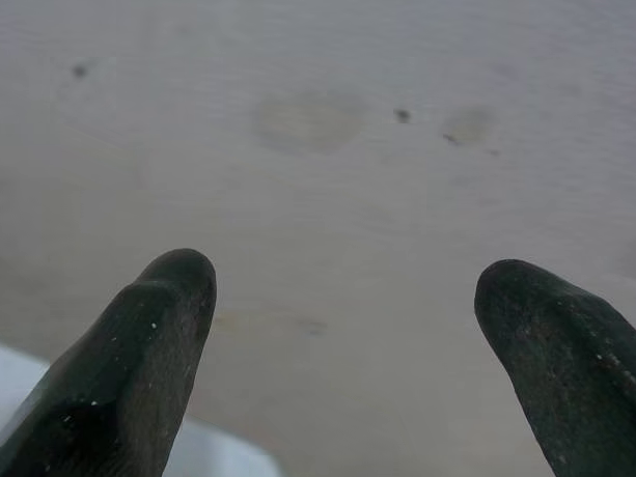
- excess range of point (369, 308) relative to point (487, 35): 0.09 metres
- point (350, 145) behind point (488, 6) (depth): 0.05 metres
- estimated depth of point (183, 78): 0.29 metres
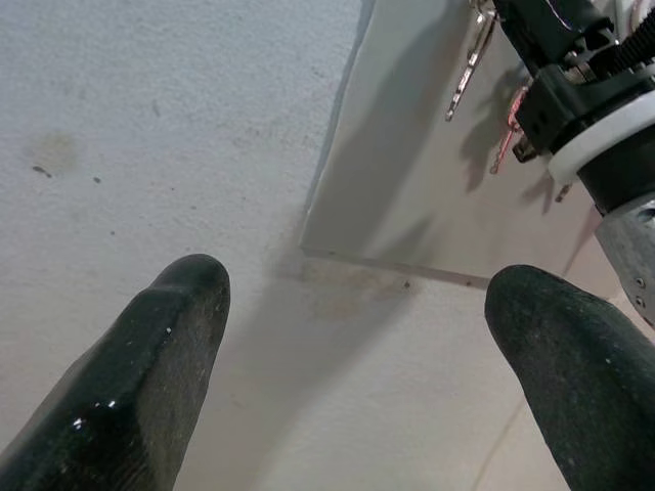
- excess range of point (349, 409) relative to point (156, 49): 0.15 metres
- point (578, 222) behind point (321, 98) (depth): 0.08 metres
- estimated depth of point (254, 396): 0.33 metres
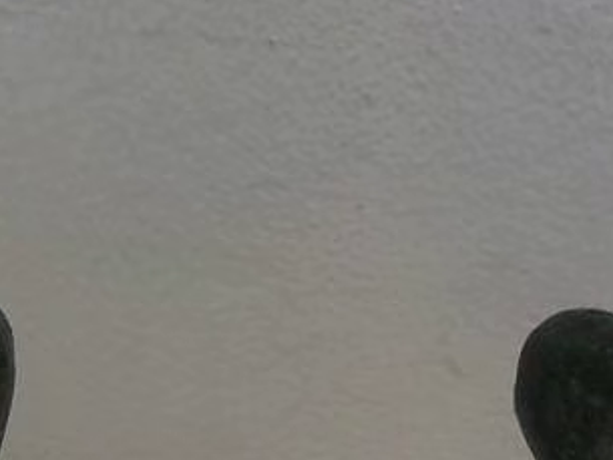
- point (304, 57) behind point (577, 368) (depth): 0.12 metres
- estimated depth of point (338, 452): 0.28 metres
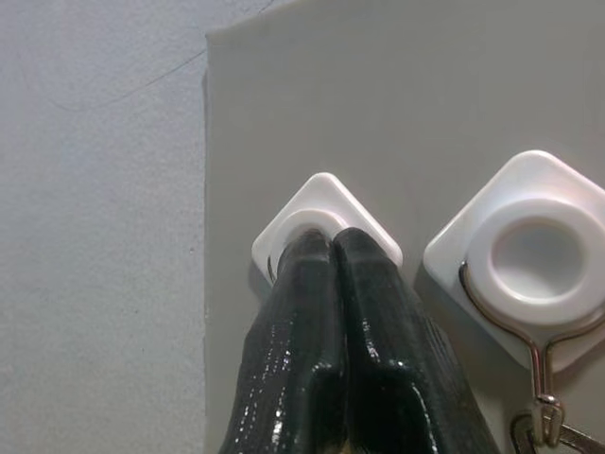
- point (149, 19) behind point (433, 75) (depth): 0.08 metres
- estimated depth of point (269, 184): 0.14 metres
